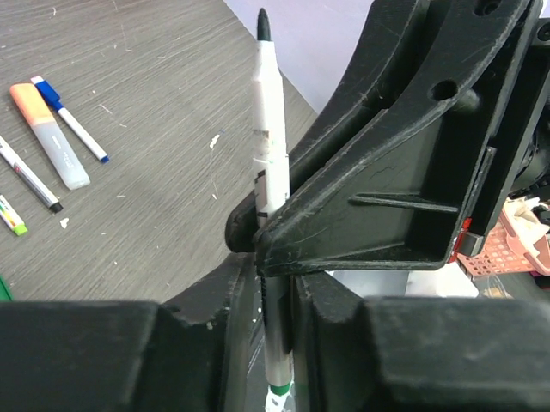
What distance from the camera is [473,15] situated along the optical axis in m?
0.109

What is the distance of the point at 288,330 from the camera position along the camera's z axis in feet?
0.385

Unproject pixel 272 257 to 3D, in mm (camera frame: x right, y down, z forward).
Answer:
(-1, 14, 92)

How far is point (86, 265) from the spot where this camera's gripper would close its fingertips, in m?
0.261

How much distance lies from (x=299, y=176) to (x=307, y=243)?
0.023 m

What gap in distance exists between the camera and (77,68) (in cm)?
39.9

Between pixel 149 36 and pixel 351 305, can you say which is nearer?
pixel 351 305

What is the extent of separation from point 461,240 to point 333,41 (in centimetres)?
62.0

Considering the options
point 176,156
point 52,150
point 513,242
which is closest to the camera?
point 52,150

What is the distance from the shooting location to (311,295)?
3.33 inches

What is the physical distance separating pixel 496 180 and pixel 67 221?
1.175 feet

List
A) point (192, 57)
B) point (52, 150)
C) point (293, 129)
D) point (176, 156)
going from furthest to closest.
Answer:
point (293, 129) → point (192, 57) → point (176, 156) → point (52, 150)

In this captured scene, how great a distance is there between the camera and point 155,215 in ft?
1.300

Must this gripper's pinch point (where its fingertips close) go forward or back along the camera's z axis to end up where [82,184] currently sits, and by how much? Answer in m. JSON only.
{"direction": "forward", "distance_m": 0.200}

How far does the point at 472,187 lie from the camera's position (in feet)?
0.401

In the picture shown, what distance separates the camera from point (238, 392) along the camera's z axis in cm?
7.6

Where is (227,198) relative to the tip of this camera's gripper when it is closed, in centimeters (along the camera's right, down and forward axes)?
(-6.5, -3.0, 32.6)

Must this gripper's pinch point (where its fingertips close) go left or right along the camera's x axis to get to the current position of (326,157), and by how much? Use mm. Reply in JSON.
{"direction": "right", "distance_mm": 20}

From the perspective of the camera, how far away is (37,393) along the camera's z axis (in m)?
0.029

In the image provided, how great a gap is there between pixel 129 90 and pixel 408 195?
0.418 metres

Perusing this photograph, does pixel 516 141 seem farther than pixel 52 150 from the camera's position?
No

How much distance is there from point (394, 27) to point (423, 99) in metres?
0.039

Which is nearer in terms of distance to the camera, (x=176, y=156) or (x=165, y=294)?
(x=165, y=294)

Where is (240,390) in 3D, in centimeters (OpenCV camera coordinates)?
(-0.8, 4.2, 7.6)

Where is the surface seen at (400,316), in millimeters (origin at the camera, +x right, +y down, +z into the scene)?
(13, 11, 34)

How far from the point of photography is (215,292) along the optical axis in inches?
3.38

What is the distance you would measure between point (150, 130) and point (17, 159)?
154 mm
